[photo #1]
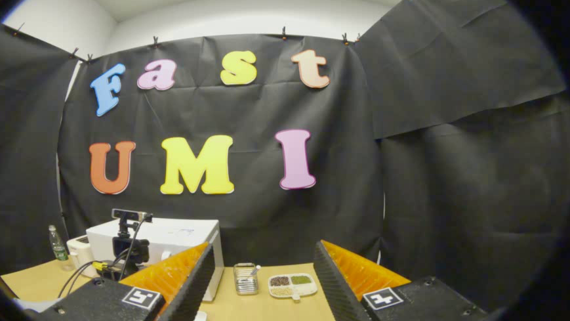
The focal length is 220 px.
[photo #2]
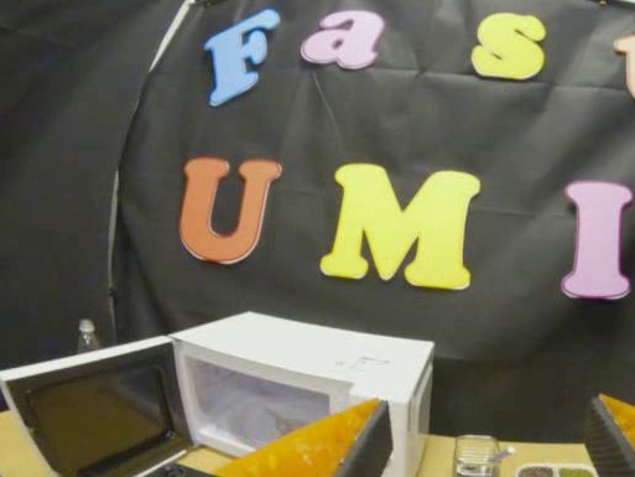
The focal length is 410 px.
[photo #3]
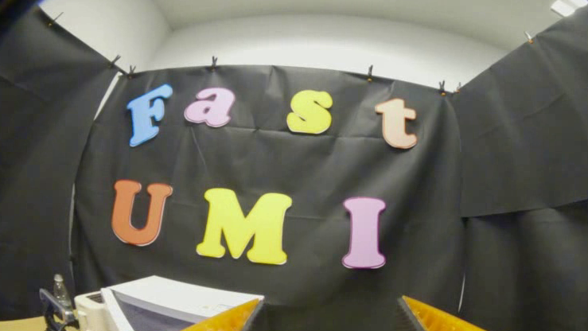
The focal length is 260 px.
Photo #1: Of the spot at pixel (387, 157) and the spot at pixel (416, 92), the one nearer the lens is the spot at pixel (416, 92).
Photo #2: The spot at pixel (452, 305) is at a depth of 881 millimetres.
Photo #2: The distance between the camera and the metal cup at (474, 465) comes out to 588 millimetres.
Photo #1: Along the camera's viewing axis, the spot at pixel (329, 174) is 1005 millimetres out.
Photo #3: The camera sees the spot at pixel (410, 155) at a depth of 1013 millimetres.
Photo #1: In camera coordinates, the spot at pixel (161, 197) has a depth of 899 millimetres.
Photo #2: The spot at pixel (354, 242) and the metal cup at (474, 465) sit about 639 millimetres from each other.
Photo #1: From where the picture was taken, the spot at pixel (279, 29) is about 1146 millimetres away.
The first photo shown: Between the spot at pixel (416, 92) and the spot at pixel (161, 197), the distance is 1282 millimetres.
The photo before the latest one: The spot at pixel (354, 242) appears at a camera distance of 988 millimetres.
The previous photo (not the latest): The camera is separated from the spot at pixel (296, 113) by 1055 millimetres.
